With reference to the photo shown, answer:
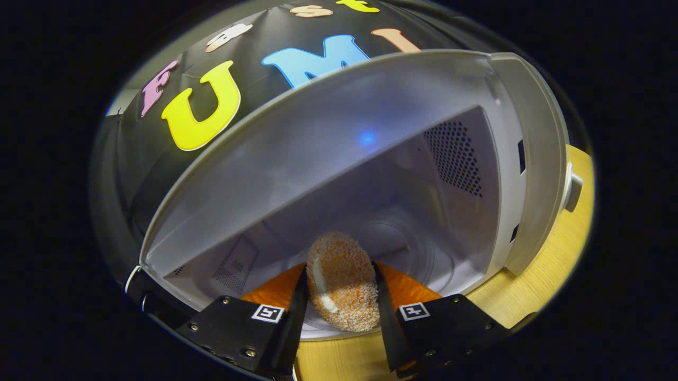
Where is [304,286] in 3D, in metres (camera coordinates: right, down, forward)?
(-0.026, 0.076, 0.104)

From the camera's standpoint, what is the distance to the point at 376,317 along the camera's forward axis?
0.086 m

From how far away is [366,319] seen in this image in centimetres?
8.4

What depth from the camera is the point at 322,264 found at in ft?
0.357

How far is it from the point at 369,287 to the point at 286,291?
0.184ft

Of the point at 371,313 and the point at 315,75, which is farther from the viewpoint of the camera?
the point at 315,75

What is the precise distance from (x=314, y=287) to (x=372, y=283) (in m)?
0.040

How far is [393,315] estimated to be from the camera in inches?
2.45

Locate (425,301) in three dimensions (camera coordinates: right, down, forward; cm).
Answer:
(4.9, 7.1, 7.0)

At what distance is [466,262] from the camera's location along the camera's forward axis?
0.410 ft

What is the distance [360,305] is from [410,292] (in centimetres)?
3.4

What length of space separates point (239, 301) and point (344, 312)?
67 millimetres

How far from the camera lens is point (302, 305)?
0.086 m

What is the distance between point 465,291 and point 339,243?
135 mm

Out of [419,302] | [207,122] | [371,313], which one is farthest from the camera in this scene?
[207,122]

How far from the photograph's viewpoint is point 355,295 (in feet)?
0.307

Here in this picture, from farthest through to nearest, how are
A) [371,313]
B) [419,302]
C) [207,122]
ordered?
[207,122], [371,313], [419,302]

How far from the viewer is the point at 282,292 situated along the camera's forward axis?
88 mm

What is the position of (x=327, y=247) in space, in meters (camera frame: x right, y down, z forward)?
(-0.010, 0.045, 0.117)

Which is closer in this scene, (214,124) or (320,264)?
(320,264)

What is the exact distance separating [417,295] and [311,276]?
0.244ft

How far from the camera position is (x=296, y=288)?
9.4cm

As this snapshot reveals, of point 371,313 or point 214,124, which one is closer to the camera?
point 371,313
